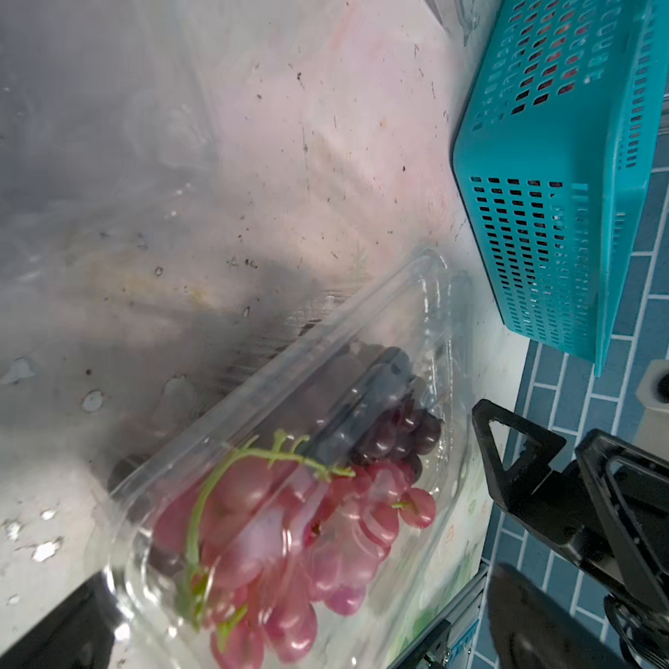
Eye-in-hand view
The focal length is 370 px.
fingertips to the teal basket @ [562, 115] along approach axis (inches) = 7.7
lateral correction for the teal basket = right
in-hand camera vertical offset from the gripper axis to the teal basket (inches; use signs: + is up) = 4.3
